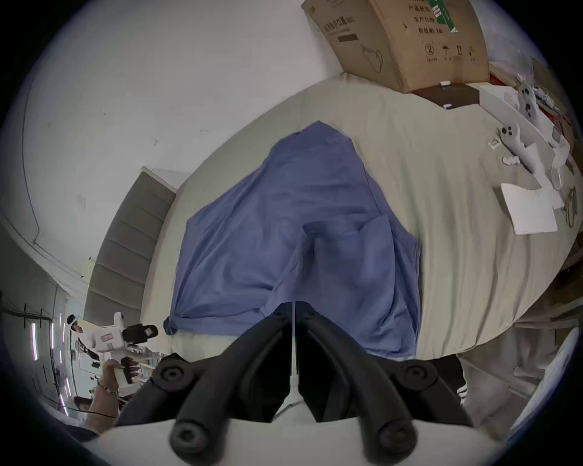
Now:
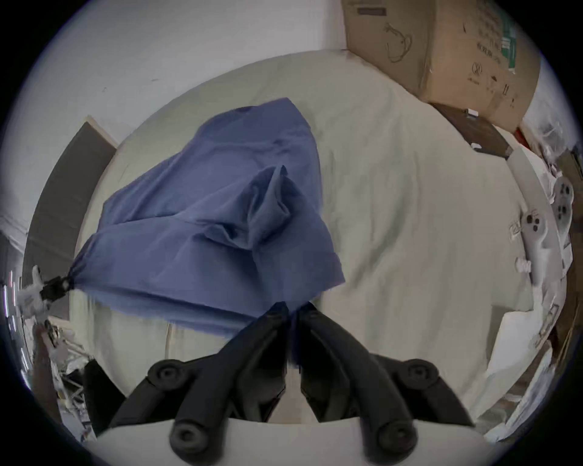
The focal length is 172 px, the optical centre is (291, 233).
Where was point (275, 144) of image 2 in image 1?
[326, 145]
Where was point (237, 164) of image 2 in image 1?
[306, 162]
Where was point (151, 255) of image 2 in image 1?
[256, 225]
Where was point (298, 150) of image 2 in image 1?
[338, 146]
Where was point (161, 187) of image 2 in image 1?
[251, 189]
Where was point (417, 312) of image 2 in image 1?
[430, 197]
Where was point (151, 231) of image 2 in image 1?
[253, 212]
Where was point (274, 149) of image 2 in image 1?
[325, 149]
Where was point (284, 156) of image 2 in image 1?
[332, 151]
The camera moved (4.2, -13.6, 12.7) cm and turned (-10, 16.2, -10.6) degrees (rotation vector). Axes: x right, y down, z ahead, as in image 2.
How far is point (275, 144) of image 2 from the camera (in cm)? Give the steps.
Same point in image 1: (326, 145)
Lens distortion: too large to triangulate
Depth by eye ~ 22.1 cm
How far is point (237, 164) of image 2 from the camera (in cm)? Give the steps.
Same point in image 1: (306, 162)
Lens distortion: small
Corrected for the turn = (306, 162) rotated by (10, -16.2, 10.6) degrees = (273, 123)
Disparity in y = 123 - 164 = -41 px
Pixels from centre = 123 - 233 = -110 px
Depth = (focal length * move down - pixels from centre * move ahead) / disparity = (172 * (-13.6) - (-110) * 12.7) / (-41) = (-2339.2 - (-1397)) / (-41) = -942.2 / (-41) = 23.0 cm
